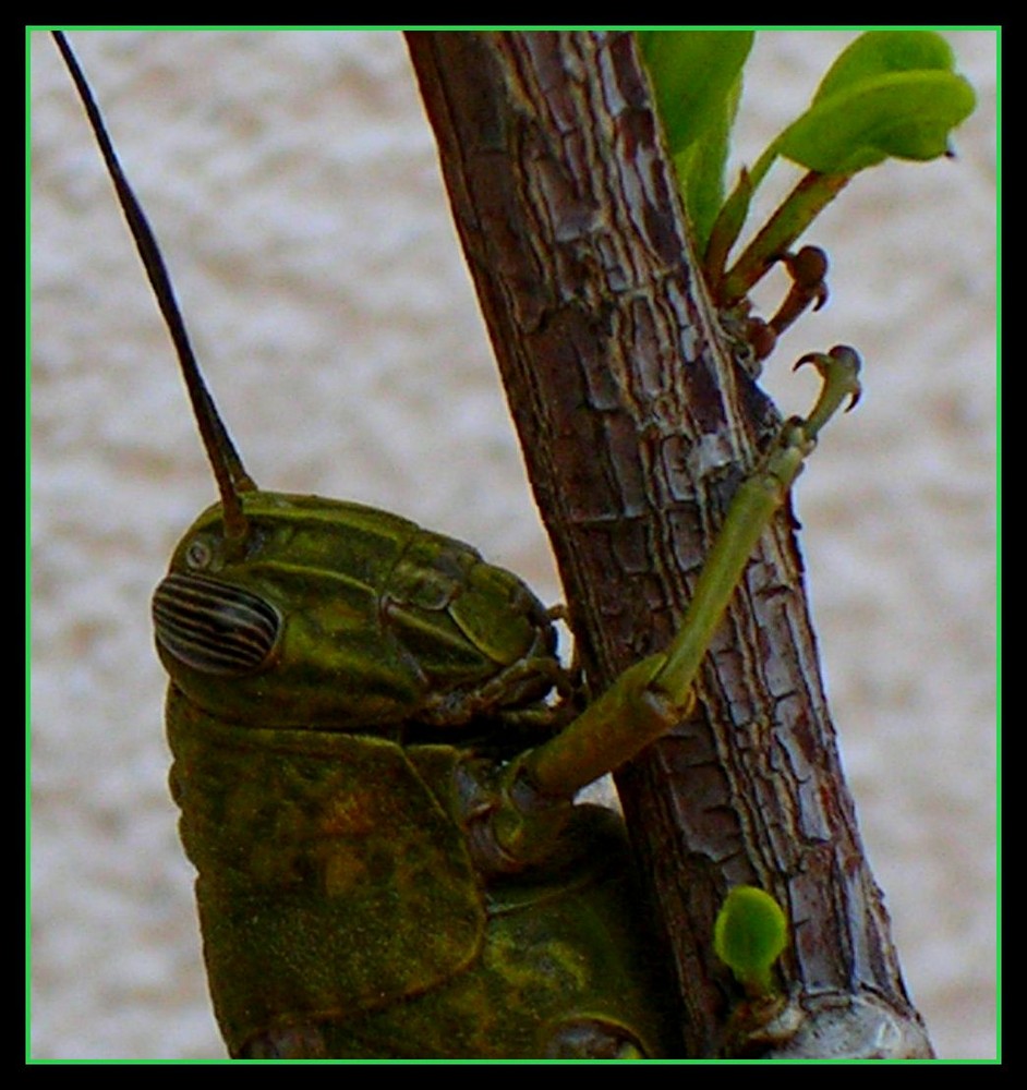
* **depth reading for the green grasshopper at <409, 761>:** 0.06 m
